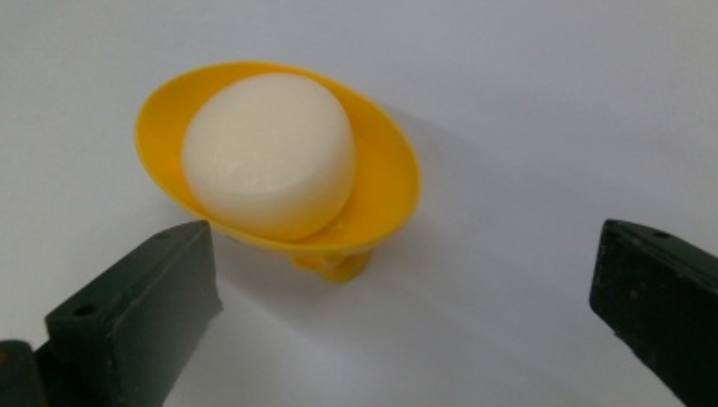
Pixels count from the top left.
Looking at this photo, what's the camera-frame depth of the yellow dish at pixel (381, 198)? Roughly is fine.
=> 6 inches
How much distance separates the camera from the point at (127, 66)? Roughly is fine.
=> 11 inches
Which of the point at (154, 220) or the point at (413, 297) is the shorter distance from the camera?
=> the point at (413, 297)
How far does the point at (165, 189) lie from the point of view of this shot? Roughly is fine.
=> 6 inches
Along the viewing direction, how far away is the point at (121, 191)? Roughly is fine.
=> 9 inches
